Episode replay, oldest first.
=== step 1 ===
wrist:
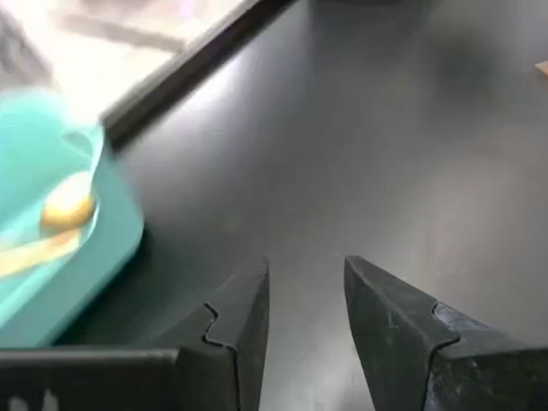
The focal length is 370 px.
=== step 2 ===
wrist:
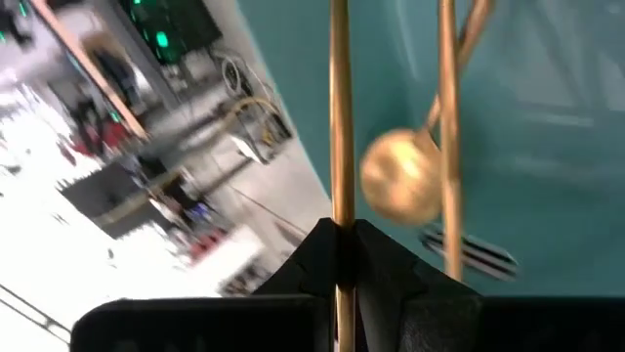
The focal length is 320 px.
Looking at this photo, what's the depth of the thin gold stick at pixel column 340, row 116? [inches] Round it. Around 4in
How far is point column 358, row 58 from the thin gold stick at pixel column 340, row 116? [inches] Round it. Around 3in
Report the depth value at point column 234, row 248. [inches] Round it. Around 186in
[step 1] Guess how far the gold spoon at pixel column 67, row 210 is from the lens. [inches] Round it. Around 11in
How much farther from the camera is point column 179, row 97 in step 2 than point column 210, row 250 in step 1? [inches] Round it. 86in
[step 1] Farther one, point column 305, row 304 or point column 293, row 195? Point column 293, row 195
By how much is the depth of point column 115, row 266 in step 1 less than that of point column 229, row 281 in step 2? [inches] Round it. 178in
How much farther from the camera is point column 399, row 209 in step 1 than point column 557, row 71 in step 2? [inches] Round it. 4in
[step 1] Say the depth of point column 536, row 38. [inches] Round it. Around 12in
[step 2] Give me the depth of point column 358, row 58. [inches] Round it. Around 6in
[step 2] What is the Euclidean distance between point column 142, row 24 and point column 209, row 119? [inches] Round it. Around 38in
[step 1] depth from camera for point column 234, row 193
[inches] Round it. Around 11in
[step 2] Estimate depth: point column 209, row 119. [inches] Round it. Around 111in
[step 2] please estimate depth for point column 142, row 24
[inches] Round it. Around 78in
